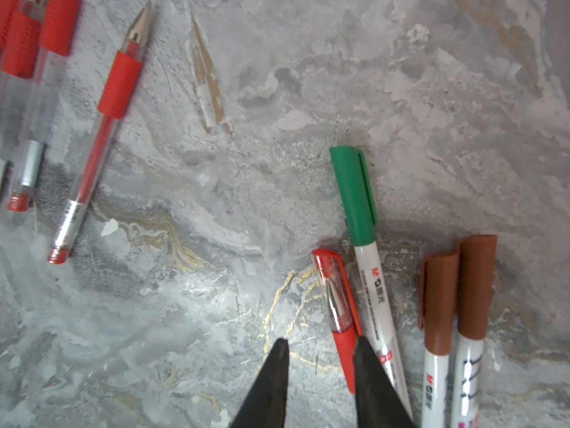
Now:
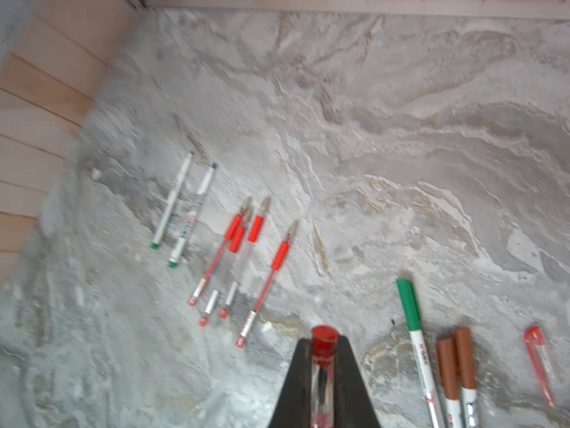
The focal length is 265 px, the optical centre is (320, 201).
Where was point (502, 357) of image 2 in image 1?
[538, 284]
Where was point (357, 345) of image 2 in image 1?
[278, 262]
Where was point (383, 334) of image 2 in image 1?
[328, 243]
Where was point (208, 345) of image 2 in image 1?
[6, 258]
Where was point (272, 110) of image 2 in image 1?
out of view
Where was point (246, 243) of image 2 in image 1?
[49, 58]
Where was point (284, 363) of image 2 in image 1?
[148, 290]
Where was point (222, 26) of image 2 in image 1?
out of view
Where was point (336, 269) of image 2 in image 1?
[241, 118]
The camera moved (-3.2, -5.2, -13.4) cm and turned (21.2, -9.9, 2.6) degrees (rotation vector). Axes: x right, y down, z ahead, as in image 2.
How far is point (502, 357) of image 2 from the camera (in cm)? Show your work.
Same point in image 1: (538, 284)
Lens distortion: small, but non-square pixels can throw off triangulation
Depth by eye ≈ 21.3 cm
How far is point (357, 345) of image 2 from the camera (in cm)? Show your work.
Same point in image 1: (278, 262)
Lens distortion: small, but non-square pixels can throw off triangulation
Depth by eye ≈ 24.9 cm
